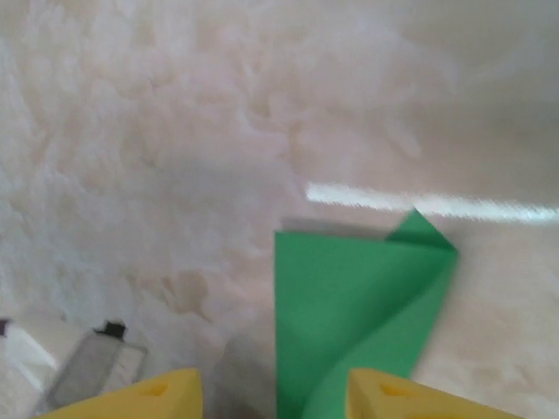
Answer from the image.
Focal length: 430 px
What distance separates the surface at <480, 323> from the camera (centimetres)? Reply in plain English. The surface at <480, 323> appears at a camera distance of 14.1 cm.
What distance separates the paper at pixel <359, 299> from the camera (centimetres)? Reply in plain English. The paper at pixel <359, 299> appears at a camera distance of 16.7 cm.
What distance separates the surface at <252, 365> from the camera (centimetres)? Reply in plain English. The surface at <252, 365> appears at a camera distance of 20.5 cm.
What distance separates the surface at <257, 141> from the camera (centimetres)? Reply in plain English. The surface at <257, 141> appears at a camera distance of 19.5 cm.
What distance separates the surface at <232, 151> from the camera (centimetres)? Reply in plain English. The surface at <232, 151> appears at a camera distance of 20.4 cm.
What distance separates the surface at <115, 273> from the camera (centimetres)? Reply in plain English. The surface at <115, 273> appears at a camera distance of 27.4 cm.
